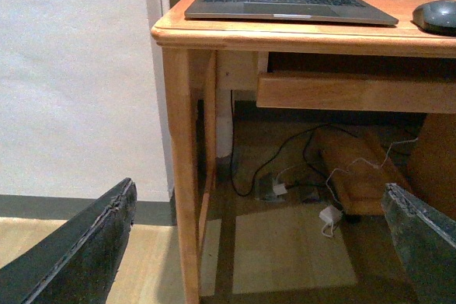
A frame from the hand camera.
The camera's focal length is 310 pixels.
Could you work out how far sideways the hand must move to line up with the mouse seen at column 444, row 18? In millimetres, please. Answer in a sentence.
To be in line with the mouse seen at column 444, row 18, the fingertips should slide 272 millimetres to the right.
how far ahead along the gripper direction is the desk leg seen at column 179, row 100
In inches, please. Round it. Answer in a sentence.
Ignoring sideways offset, the desk leg seen at column 179, row 100 is ahead of the fingertips along the approach axis by 13 inches.
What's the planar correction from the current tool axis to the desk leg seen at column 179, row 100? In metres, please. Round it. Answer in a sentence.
The sideways and vertical offset from the gripper's axis to the desk leg seen at column 179, row 100 is 0.09 metres to the left and 0.13 metres down.
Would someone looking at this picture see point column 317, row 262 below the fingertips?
Yes.
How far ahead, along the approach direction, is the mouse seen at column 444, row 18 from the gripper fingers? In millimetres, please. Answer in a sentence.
Along the gripper's pointing direction, the mouse seen at column 444, row 18 lies ahead of the fingertips by 342 millimetres.
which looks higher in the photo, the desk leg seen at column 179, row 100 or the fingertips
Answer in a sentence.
The desk leg seen at column 179, row 100 is higher in the photo.
